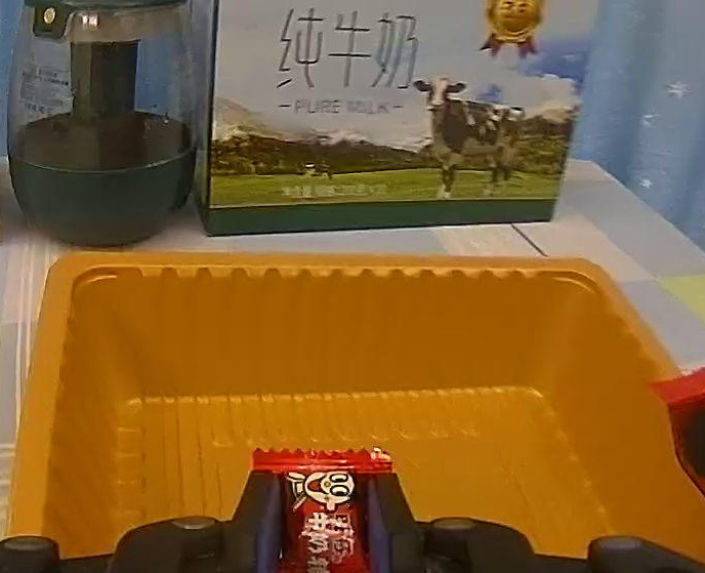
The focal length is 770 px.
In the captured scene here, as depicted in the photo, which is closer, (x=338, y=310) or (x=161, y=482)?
(x=161, y=482)

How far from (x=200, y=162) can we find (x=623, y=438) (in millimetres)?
317

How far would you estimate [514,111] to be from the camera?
0.533 m

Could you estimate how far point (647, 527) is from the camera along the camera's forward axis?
11.98 inches

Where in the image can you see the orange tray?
(101,394)

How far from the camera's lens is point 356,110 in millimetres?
495

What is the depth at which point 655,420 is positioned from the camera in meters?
0.317

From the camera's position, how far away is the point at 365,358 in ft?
1.210

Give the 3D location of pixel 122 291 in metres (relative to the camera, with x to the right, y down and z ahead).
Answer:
(-0.102, 0.002, 0.329)

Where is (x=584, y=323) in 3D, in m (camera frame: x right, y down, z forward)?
(0.117, 0.018, 0.374)

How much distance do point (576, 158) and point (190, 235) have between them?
46.0 cm

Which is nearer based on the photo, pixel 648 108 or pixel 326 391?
pixel 326 391

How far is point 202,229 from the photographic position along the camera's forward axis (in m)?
0.511

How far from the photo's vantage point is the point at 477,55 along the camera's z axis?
502 mm

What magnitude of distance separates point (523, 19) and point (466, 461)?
31.1 cm

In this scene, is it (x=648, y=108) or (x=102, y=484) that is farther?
(x=648, y=108)

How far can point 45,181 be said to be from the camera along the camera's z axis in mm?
440

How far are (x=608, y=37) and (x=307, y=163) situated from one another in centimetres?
40.5
